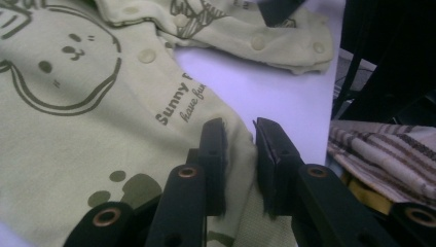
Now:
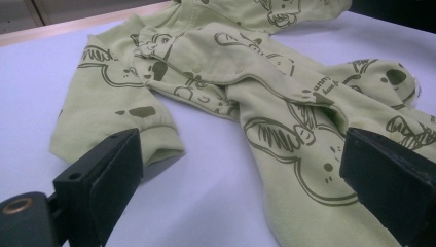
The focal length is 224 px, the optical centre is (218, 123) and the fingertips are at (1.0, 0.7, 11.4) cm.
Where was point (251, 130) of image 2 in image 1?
out of view
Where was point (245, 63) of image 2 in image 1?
out of view
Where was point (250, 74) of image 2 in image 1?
out of view
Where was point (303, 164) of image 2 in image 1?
[20, 69]
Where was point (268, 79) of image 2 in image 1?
out of view
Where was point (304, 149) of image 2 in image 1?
[0, 47]
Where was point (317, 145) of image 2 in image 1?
[32, 31]
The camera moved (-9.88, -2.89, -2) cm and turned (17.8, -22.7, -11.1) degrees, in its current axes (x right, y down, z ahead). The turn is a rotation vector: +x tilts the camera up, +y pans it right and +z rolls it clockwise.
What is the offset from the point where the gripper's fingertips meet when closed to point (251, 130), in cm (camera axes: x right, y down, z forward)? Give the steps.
In image 1: out of view, so can't triangulate
Depth ≈ 15.9 cm
Right of the camera = (x − centre x) × depth / focal length = (251 − 218) × 15.9 / 224 = 2.3 cm
Down from the camera = (y − centre y) × depth / focal length = (130 − 123) × 15.9 / 224 = 0.5 cm
Offset = (right, down, depth) − fingertips = (2.3, 0.5, 15.9) − (1.0, 0.7, 11.4) = (1.3, -0.2, 4.5) cm
Would closing now pinch that exact spot? no
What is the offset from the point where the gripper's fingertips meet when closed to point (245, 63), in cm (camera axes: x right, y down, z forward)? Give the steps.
In image 1: out of view, so can't triangulate
Depth ≈ 18.8 cm
Right of the camera = (x − centre x) × depth / focal length = (245 − 218) × 18.8 / 224 = 2.3 cm
Down from the camera = (y − centre y) × depth / focal length = (63 − 123) × 18.8 / 224 = -5.0 cm
Offset = (right, down, depth) − fingertips = (2.3, -5.0, 18.8) − (1.0, 0.7, 11.4) = (1.3, -5.7, 7.4) cm
Would closing now pinch that exact spot? no
